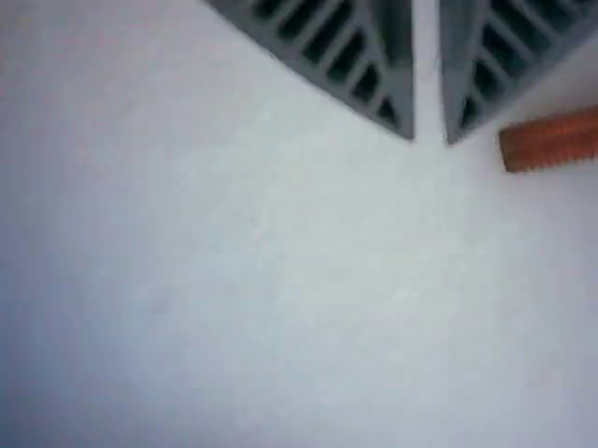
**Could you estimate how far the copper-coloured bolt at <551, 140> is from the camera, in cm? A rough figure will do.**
19 cm

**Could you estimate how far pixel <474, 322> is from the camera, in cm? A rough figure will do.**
17 cm

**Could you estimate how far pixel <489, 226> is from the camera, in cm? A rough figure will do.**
18 cm

